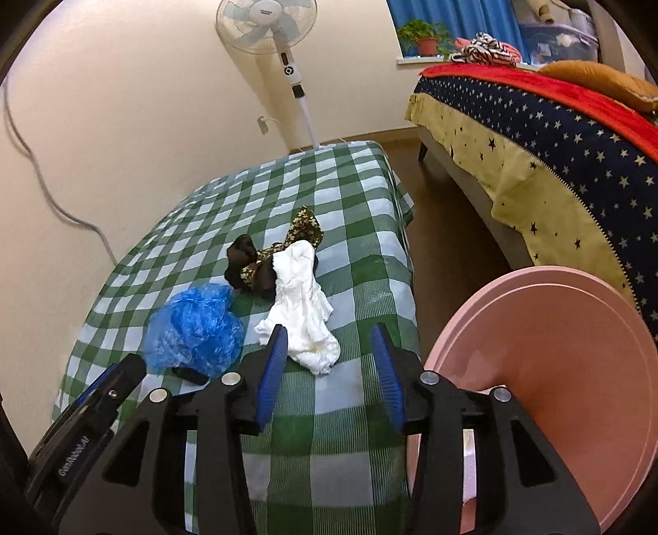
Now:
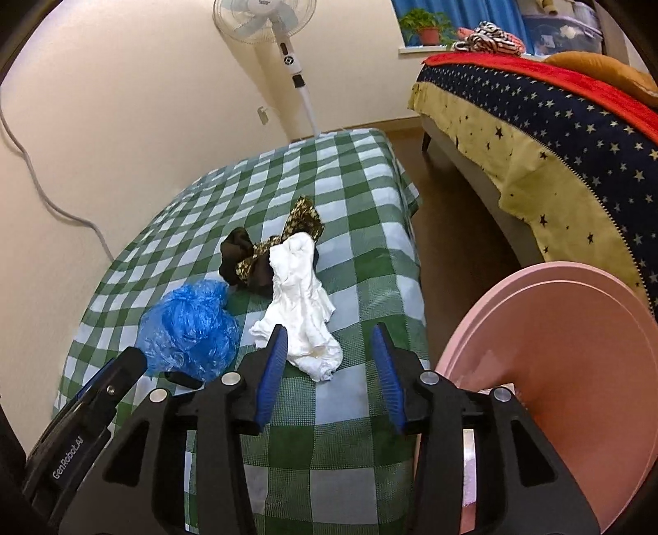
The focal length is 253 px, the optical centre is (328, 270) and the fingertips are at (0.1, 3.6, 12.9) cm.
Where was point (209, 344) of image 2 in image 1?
[215, 342]
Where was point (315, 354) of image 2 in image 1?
[315, 349]
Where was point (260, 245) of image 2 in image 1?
[264, 251]
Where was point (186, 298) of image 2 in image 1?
[194, 300]
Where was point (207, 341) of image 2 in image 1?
[213, 339]
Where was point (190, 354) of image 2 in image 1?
[197, 351]
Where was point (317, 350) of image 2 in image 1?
[317, 345]
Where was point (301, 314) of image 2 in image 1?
[302, 314]
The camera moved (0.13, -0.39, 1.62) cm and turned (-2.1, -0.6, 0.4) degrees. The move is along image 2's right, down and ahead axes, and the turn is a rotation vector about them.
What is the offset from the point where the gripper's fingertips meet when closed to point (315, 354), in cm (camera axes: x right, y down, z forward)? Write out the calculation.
In image 1: (315, 349)
Lens distortion: small
Without the rotation = (315, 349) rotated by (2.1, 0.6, -0.4) degrees = (318, 339)
Parallax in y = 339 - 354 = -15 px
Pixels from centre = 339 - 270 = 69 px
Depth = (focal length × move down - pixels from centre × move ahead) / parallax = (253 × (-0.39) - 69 × 1.62) / (-15) = (-98.67 - 111.78) / (-15) = -210.45 / (-15) = 14.0 cm
Right of the camera ≈ -0.8 cm
Down from the camera ≈ 4.9 cm
Offset = (right, down, depth) - fingertips = (-0.8, 4.9, 14.0) - (0.1, 3.6, 12.9) = (-0.9, 1.3, 1.1) cm
Between the fingers? maybe
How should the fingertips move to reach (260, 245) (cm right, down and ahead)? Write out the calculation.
In image 1: (264, 251)
Lens distortion: small
Without the rotation = (264, 251) rotated by (2.1, 0.6, -0.4) degrees = (266, 242)
Parallax in x = 266 - 260 = 6 px, too small to triangulate
Depth ≈ 20.5 cm
Right of the camera = (x - centre x) × depth / focal length = (260 - 328) × 20.5 / 253 = -5.5 cm
Down from the camera = (y - centre y) × depth / focal length = (245 - 270) × 20.5 / 253 = -2.0 cm
Offset = (right, down, depth) - fingertips = (-5.5, -2.0, 20.5) - (0.1, 3.6, 12.9) = (-5.6, -5.6, 7.6) cm
Between the fingers? no
